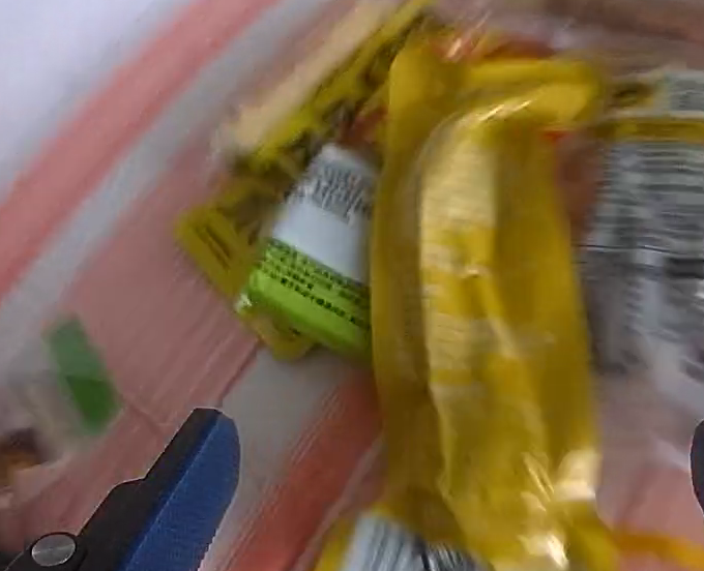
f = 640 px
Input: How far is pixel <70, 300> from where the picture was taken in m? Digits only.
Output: 0.207
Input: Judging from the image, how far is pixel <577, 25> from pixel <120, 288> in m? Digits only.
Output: 0.172
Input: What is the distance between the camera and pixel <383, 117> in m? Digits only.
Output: 0.166
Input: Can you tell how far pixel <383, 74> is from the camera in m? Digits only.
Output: 0.189
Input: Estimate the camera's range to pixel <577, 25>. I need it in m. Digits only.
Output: 0.184
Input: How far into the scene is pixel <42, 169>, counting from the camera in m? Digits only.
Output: 0.254
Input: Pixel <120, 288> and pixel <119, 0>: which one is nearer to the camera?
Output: pixel <120, 288>
